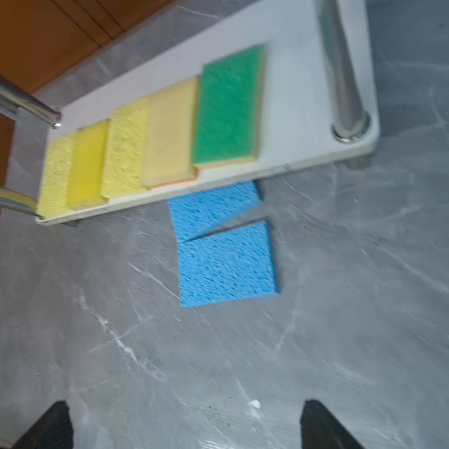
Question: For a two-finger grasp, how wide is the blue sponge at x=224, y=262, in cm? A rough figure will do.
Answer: About 8 centimetres

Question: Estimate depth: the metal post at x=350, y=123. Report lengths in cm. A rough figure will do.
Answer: About 25 centimetres

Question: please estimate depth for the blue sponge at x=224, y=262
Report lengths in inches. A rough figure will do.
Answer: About 14 inches

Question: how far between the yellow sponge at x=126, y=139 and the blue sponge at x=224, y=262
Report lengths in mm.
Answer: About 200 millimetres

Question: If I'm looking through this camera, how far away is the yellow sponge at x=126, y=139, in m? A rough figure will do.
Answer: About 0.41 metres

